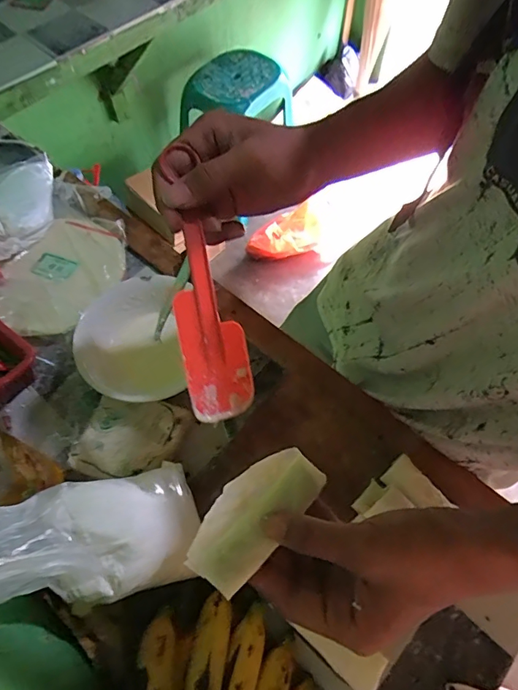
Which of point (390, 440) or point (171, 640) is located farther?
point (390, 440)

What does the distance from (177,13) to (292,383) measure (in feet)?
3.19

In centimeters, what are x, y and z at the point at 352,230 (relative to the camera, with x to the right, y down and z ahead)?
(34.7, -42.3, 171.2)

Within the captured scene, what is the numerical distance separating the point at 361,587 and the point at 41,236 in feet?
1.95

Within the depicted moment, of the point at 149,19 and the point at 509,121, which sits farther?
the point at 149,19

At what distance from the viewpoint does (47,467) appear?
0.42 meters

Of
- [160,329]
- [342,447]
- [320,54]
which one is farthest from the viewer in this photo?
[320,54]

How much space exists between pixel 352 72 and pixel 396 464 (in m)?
2.17

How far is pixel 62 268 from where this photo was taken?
0.60 m

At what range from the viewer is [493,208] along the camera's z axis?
29.9 centimetres

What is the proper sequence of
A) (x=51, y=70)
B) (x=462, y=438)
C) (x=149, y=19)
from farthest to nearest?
(x=149, y=19)
(x=51, y=70)
(x=462, y=438)

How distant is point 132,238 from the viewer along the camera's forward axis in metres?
0.63

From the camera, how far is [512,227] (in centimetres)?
28.6

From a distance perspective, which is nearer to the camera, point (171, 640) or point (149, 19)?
point (171, 640)

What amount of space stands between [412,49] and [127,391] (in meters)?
2.29

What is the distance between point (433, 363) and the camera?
1.300 ft

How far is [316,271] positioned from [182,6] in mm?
888

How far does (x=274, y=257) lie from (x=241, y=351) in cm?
135.3

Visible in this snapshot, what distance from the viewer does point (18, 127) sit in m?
1.23

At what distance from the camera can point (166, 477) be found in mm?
422

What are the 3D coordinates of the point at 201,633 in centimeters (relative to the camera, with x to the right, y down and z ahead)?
(-4.8, 24.3, 36.9)

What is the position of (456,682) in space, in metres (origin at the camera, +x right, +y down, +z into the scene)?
(0.173, 0.297, 0.388)

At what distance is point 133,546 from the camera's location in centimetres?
33.8
